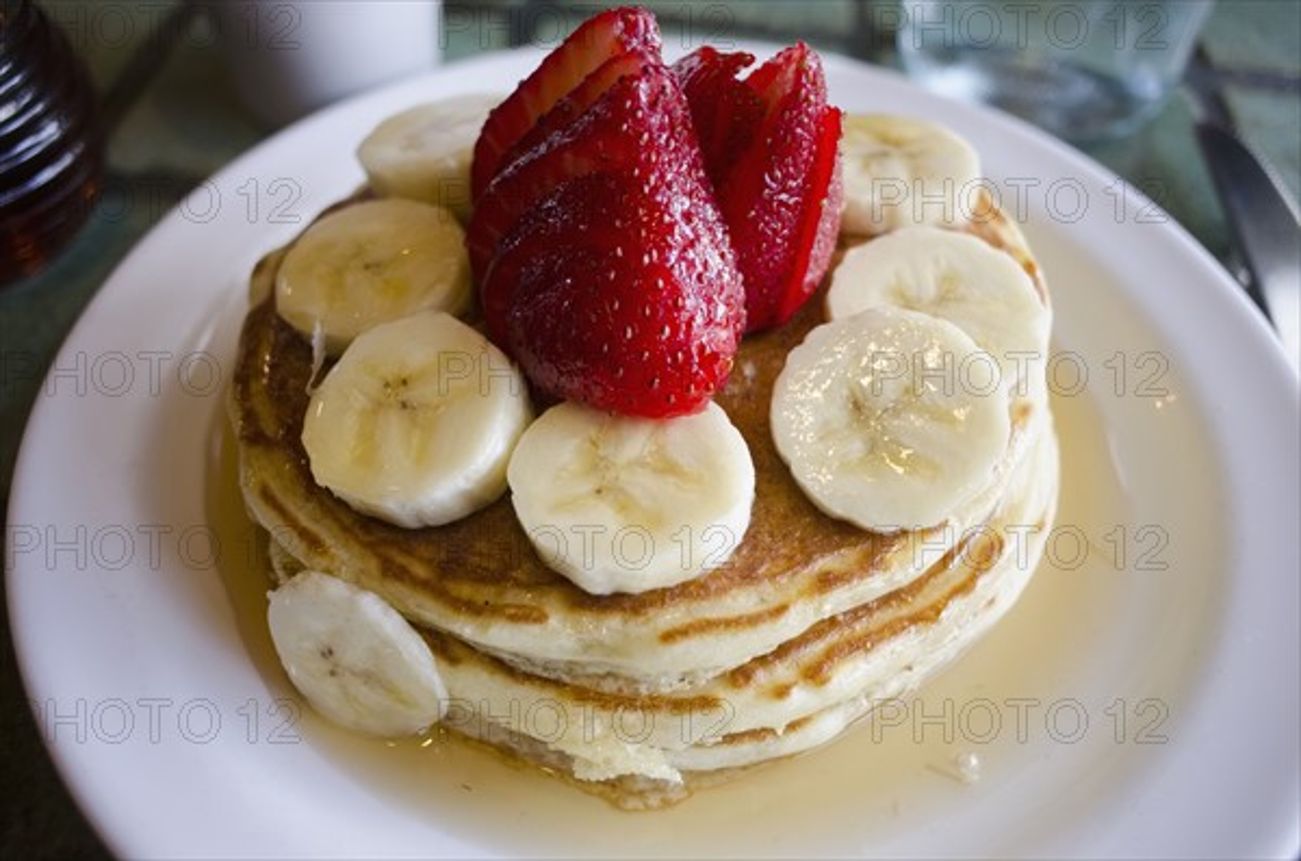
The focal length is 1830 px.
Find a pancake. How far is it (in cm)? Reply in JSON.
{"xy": [666, 640], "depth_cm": 24.7}
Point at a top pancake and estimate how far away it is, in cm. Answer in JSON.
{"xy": [543, 601], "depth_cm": 24.9}
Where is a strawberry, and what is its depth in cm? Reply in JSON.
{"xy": [625, 265], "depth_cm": 24.5}
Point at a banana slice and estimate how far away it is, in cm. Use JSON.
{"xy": [632, 495], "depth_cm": 24.8}
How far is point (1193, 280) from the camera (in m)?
0.314
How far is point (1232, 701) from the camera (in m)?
0.260
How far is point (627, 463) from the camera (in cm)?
25.2
